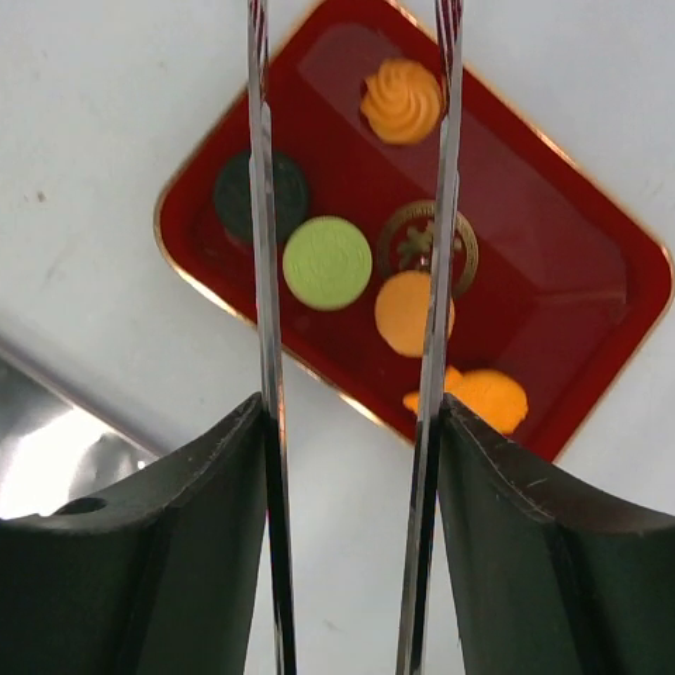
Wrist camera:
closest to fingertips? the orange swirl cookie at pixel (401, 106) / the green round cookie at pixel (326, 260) The green round cookie
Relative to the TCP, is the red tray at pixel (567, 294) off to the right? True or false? True
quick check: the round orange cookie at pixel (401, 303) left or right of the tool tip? Right
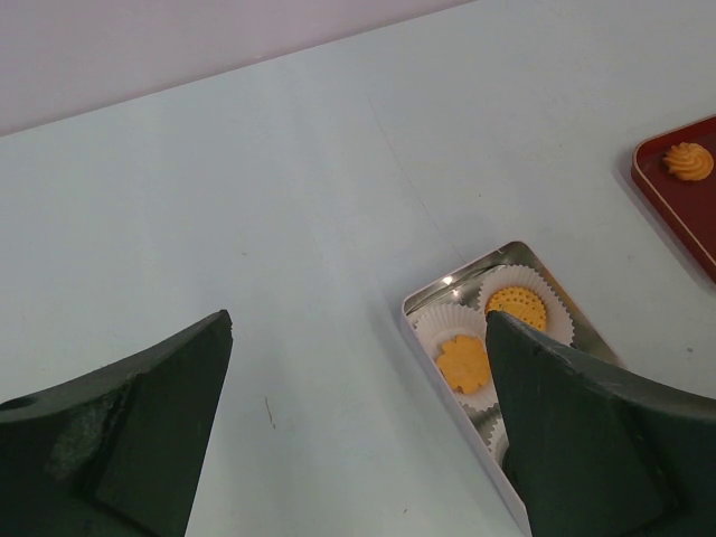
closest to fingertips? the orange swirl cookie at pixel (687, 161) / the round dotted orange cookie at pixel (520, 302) The round dotted orange cookie
